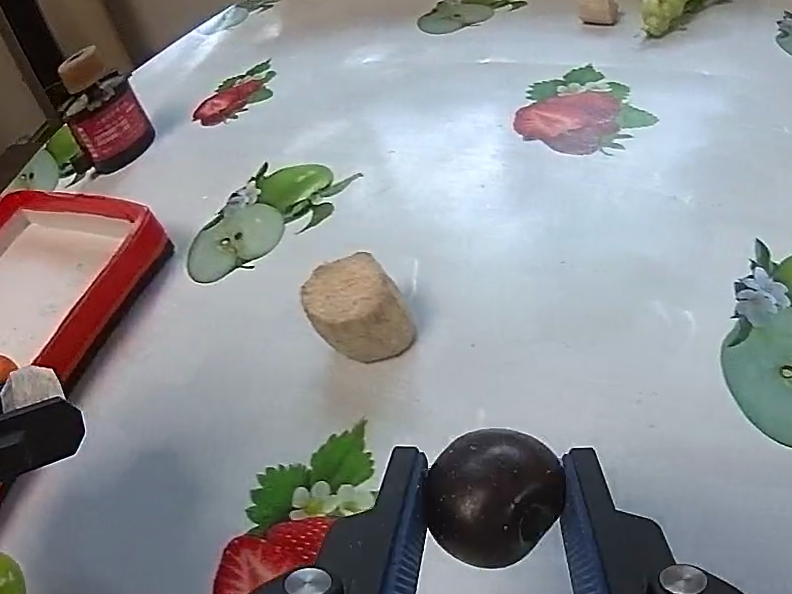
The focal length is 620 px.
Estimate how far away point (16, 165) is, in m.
1.24
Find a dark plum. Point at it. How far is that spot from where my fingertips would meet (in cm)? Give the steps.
Where the fingertips would meet: at (494, 477), depth ~ 12.9 cm
Dark plum: at (496, 497), depth ~ 10.7 cm
Forward = object depth - fingertip depth = 10.7 - 12.9 = -2.2 cm
Right of the fingertips ~ 0.0 cm
Down from the fingertips ~ -0.2 cm
Distance = sqrt(forward**2 + right**2 + down**2) = sqrt((-2.2)**2 + 0.0**2 + (-0.2)**2) = 2.2 cm
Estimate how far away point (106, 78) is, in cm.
37.5
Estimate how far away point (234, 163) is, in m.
0.35
